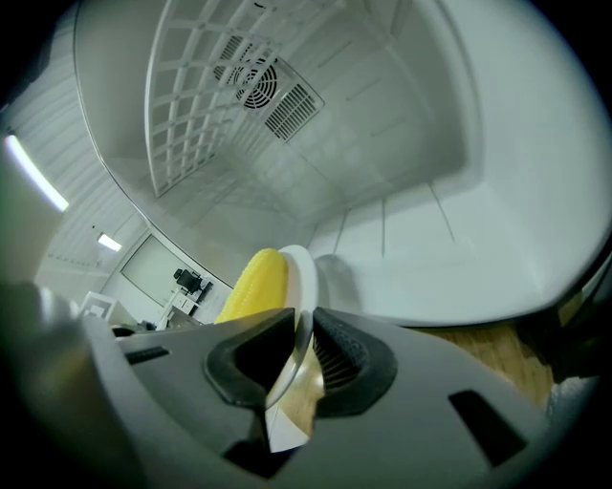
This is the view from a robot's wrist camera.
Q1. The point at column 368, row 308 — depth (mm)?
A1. It's roughly 110 mm from the lens.

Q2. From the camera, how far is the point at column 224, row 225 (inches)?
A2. Close to 10.2 in.

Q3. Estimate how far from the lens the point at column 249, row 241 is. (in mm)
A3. About 288 mm from the camera.

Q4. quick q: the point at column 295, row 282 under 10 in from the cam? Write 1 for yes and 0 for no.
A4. 1

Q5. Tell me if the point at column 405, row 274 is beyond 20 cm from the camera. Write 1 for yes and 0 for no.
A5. 0

